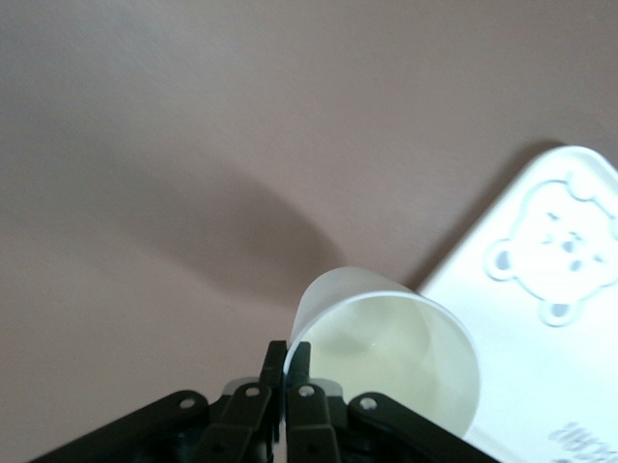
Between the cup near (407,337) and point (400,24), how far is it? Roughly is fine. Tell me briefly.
Somewhere around 187 millimetres.
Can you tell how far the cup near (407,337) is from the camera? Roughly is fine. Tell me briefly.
Its depth is about 198 millimetres.
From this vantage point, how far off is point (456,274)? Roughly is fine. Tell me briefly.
It's roughly 261 millimetres from the lens.
